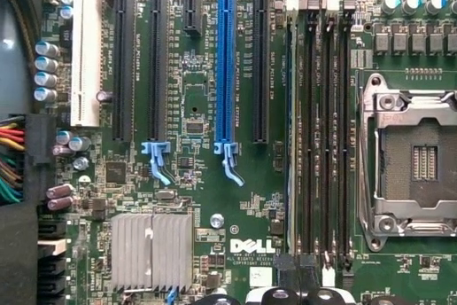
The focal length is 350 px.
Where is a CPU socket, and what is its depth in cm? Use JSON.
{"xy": [420, 138], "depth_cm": 20.3}
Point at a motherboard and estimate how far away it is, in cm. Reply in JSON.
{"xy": [273, 94], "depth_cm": 20.9}
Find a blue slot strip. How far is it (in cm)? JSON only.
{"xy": [225, 147], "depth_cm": 19.4}
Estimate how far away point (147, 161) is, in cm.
21.0
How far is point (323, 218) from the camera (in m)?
0.203
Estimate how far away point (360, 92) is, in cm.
20.3
